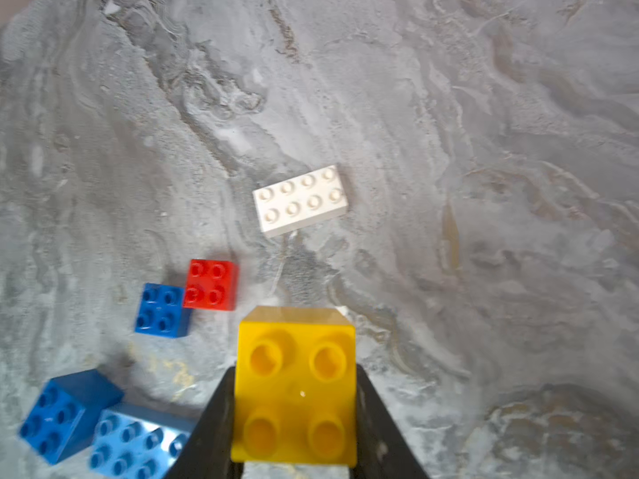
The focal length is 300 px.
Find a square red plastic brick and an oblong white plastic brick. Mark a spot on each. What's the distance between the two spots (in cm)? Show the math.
Square red plastic brick: pixel (211, 284), depth ≈ 21.3 cm
Oblong white plastic brick: pixel (300, 200), depth ≈ 21.9 cm
Difference across the image ≈ 8.4 cm
Depth difference = 21.9 − 21.3 = 0.6 cm
Total distance = √(difference across the image² + depth difference²) = √(8.4² + 0.6²) = 8.4 cm
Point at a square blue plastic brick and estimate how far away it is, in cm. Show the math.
Position in the image: (161, 310)
Edge pixels: (139, 307), (190, 315)
Size in pixels = √((190 − 139)² + (315 − 307)²) = 52 px
Actual size ≈ 3.6 cm
Distance from the camera = focal length × actual size / size in pixels = 300 × 3.6 / 52 = 20.8 cm
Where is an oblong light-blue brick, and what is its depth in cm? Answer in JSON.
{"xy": [135, 444], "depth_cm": 19.5}
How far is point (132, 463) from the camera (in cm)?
19.3
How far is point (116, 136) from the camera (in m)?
0.281
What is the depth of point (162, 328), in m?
0.208
